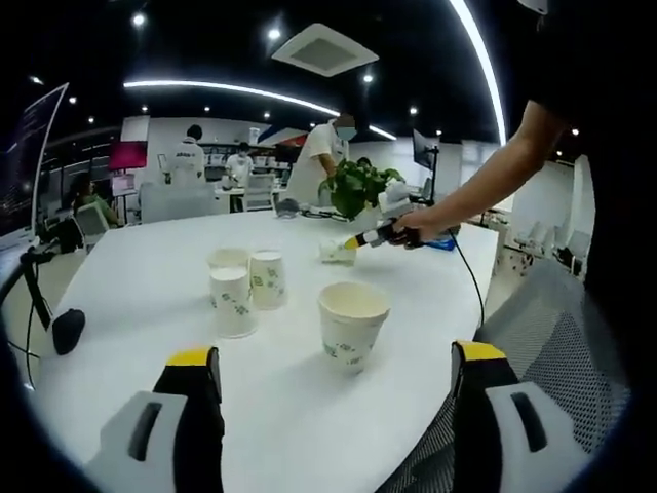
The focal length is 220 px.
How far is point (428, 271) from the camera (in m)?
0.550
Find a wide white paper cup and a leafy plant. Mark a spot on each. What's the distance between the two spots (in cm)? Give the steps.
Wide white paper cup: pixel (354, 308), depth ~ 23.8 cm
Leafy plant: pixel (356, 184), depth ~ 81.4 cm
Difference in the image plane ~ 31.4 cm
Depth difference = 81.4 - 23.8 = 57.6 cm
Total distance = sqrt(difference in the image plane**2 + depth difference**2) = sqrt(31.4**2 + 57.6**2) = 65.6 cm
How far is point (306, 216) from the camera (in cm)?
117.4
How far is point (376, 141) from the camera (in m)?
6.080
